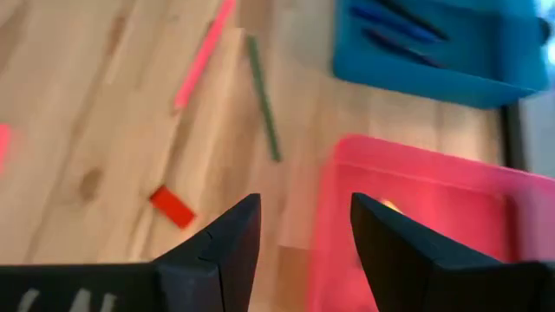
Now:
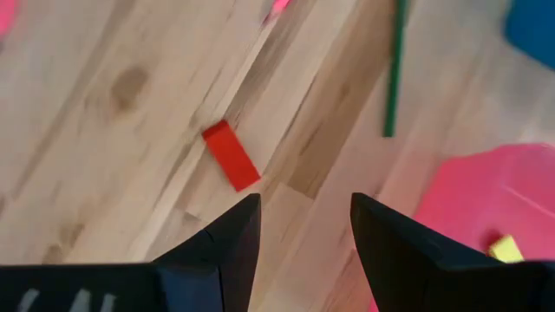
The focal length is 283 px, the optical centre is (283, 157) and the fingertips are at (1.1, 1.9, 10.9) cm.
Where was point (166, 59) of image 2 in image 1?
[111, 158]
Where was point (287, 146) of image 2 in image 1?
[209, 190]
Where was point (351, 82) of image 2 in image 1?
[243, 131]
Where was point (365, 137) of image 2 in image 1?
[263, 168]
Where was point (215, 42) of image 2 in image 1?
[143, 137]
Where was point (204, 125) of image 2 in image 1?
[150, 191]
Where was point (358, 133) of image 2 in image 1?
[257, 167]
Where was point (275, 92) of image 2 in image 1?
[191, 156]
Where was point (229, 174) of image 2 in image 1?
[174, 219]
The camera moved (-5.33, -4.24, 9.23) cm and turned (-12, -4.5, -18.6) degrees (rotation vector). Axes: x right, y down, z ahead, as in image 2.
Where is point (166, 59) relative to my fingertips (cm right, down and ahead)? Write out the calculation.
Match in image 1: (111, 158)
Lens distortion: small, but the point shifts too little to triangulate reliably
Depth by eye ≈ 19.6 cm
Right of the camera = (x - centre x) × depth / focal length = (166 - 283) × 19.6 / 283 = -8.1 cm
Down from the camera = (y - centre y) × depth / focal length = (59 - 157) × 19.6 / 283 = -6.8 cm
Offset = (right, down, depth) - fingertips = (-8.1, -6.8, 19.6) - (1.1, 1.9, 10.9) = (-9.2, -8.7, 8.7) cm
Is that point where the fingertips would close? no
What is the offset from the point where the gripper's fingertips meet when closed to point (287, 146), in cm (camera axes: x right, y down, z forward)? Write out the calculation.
Match in image 1: (209, 190)
Lens distortion: small
With the camera's turn undone = (209, 190) rotated by (12, 4.5, 18.6) degrees = (235, 110)
Disparity in x = 235 - 287 = -52 px
Pixels from centre = 235 - 283 = -48 px
Depth = (focal length × move right - pixels from centre × move ahead) / disparity = (283 × (-5.33) - (-48) × 9.23) / (-52) = (-1508.39 - (-443.04)) / (-52) = -1065.35 / (-52) = 20.5 cm
Right of the camera = (x - centre x) × depth / focal length = (287 - 283) × 20.5 / 283 = 0.3 cm
Down from the camera = (y - centre y) × depth / focal length = (146 - 157) × 20.5 / 283 = -0.8 cm
Offset = (right, down, depth) - fingertips = (0.3, -0.8, 20.5) - (1.1, 1.9, 10.9) = (-0.8, -2.7, 9.6) cm
Is that point where the fingertips would close? no
